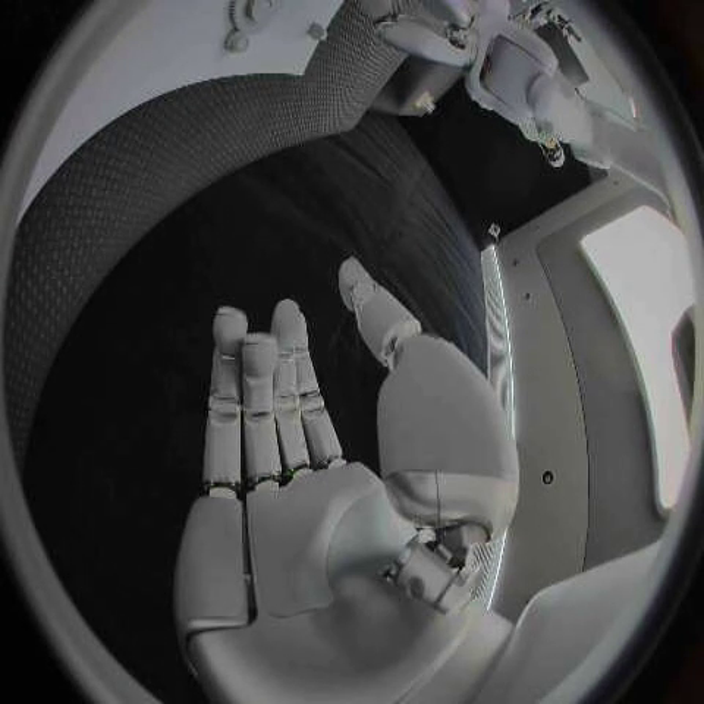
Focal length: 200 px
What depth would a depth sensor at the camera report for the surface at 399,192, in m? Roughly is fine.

Roughly 1.3 m.

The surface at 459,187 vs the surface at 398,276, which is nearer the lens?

The surface at 398,276 is nearer the lens.

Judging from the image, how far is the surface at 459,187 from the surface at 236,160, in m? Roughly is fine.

I get 2.8 m.

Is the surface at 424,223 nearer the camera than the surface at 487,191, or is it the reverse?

Going with the surface at 424,223.

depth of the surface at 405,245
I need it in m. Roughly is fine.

1.2 m, roughly.

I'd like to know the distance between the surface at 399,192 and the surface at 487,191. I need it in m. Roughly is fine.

I'd say 1.7 m.

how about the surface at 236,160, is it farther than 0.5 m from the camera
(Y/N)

N

